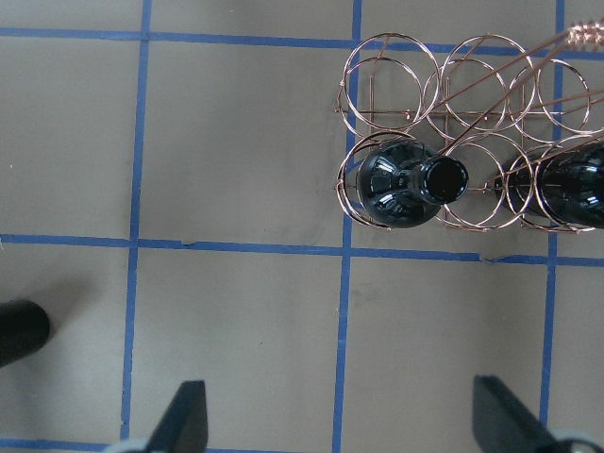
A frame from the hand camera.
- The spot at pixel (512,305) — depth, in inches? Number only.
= 19.7
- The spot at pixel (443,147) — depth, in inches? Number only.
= 19.7
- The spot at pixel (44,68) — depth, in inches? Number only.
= 19.6
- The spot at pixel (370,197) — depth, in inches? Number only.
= 13.4
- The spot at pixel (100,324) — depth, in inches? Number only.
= 19.7
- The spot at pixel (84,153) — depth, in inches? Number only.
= 19.6
